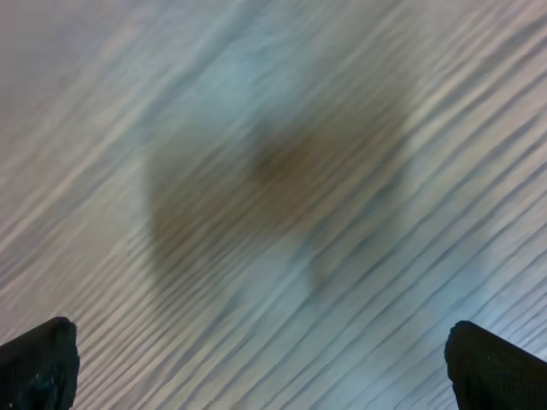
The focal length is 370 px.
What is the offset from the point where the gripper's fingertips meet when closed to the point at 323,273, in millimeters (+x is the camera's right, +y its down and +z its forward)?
(25, -2, 82)

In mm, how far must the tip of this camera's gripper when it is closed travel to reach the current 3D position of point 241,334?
96

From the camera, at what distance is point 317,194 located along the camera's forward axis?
16.9 cm

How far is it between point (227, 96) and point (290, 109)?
28mm

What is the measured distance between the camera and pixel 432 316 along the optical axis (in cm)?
17.8

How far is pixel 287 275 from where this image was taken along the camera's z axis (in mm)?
177

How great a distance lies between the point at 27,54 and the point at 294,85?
0.395 ft

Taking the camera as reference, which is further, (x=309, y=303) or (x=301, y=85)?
(x=309, y=303)

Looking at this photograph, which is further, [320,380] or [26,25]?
[320,380]

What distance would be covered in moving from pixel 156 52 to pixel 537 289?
204 mm

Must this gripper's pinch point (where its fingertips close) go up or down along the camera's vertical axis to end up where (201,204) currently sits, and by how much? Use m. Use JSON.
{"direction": "up", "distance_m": 0.035}

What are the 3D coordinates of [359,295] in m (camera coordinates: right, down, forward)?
(0.041, 0.043, 0.178)

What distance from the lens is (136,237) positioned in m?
0.178

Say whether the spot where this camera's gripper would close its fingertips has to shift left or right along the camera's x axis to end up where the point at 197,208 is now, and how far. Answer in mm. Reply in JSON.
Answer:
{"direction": "left", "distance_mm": 35}

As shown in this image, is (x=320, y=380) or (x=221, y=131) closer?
(x=221, y=131)

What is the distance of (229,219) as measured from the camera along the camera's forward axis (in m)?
0.174

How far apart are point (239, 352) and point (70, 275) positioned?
0.094 m

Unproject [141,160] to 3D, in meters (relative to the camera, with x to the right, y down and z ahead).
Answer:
(-0.061, -0.021, 0.170)

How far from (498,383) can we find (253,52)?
0.142m

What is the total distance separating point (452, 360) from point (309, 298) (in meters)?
0.090

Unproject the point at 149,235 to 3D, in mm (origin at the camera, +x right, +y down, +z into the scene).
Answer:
(-59, 15, 177)

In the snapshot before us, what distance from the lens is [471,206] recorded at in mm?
166

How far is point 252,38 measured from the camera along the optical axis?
0.157m

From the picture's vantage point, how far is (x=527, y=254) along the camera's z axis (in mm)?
169

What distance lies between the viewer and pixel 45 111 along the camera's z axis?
168 mm
